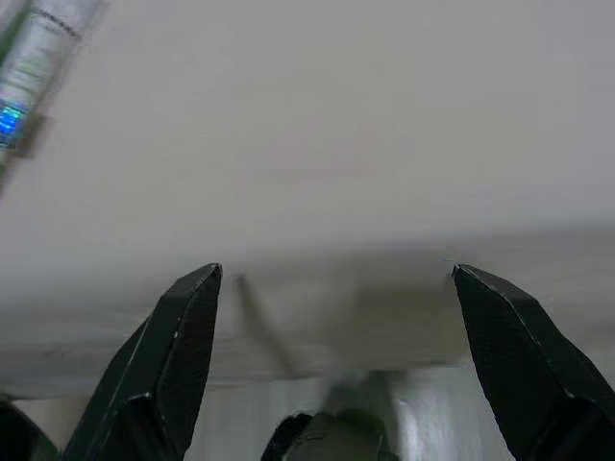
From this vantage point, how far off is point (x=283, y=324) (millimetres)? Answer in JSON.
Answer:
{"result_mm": 146}
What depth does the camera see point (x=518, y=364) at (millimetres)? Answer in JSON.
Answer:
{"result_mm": 78}
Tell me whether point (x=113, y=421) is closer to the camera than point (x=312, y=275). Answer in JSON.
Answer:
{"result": true}
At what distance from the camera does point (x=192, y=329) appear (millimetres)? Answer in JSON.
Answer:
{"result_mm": 84}
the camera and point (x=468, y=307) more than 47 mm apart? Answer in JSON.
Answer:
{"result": true}
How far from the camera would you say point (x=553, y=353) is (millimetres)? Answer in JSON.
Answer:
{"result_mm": 71}
